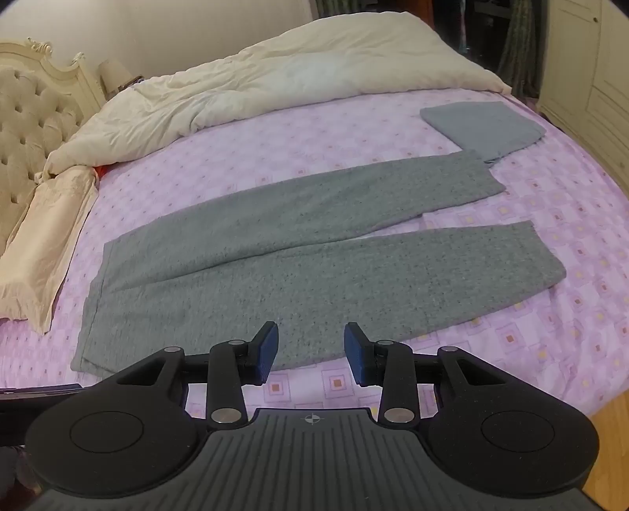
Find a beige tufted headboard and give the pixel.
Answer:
(24,126)

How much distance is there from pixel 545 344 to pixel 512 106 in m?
0.59

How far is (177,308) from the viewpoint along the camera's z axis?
32.9cm

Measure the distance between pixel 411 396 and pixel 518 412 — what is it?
0.094 ft

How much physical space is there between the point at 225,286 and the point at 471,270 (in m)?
0.26

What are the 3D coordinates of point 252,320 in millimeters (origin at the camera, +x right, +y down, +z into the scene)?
(-59, 50, 295)

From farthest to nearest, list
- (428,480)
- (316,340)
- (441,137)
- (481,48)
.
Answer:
(481,48)
(441,137)
(316,340)
(428,480)

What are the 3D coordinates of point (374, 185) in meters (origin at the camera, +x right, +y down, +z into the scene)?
(0.084, -0.112, 0.378)

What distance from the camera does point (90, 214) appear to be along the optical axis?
66.2 cm

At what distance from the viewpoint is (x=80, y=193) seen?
69.9cm

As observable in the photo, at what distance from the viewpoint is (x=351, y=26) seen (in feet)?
2.59

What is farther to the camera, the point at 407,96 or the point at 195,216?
the point at 407,96

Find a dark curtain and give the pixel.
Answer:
(518, 44)

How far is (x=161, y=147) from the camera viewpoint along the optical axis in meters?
0.77

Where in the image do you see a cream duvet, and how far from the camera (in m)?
(276, 78), 0.724 m

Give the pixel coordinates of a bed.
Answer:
[570,203]

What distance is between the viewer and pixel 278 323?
28.6cm

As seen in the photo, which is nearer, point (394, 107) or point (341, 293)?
point (341, 293)

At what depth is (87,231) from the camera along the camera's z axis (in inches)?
24.12

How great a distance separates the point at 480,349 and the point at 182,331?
301mm

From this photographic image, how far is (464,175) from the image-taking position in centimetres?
35.0
